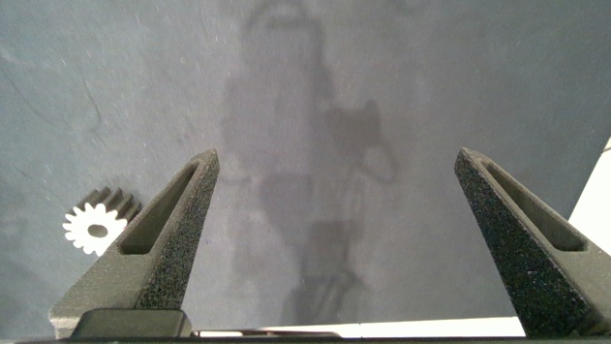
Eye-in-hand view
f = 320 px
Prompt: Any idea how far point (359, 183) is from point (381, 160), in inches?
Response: Approximately 1.2 inches

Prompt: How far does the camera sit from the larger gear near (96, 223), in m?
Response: Approximately 0.256 metres

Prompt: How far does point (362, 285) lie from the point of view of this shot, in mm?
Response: Approximately 345 millimetres

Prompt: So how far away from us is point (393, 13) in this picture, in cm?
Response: Approximately 23.5 centimetres

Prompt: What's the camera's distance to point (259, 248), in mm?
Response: Approximately 313 millimetres

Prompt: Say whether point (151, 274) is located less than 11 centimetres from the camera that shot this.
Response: Yes

